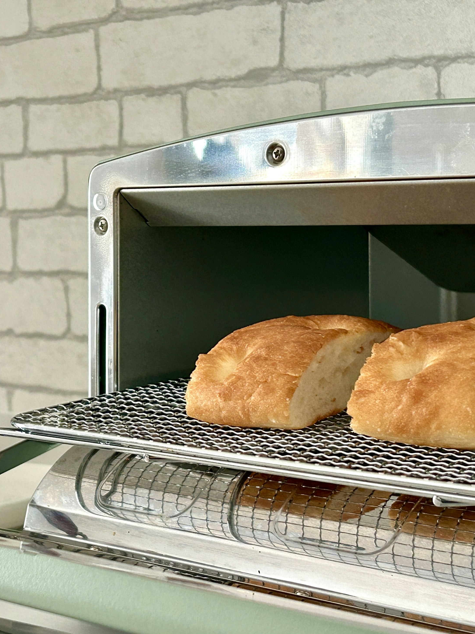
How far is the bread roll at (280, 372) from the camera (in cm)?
105.6
